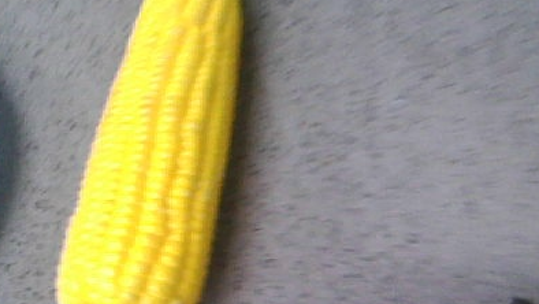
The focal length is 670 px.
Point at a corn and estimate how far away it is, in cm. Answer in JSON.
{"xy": [136, 256], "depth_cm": 22.5}
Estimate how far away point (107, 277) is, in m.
0.223
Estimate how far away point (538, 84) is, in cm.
28.1
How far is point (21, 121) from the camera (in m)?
0.312
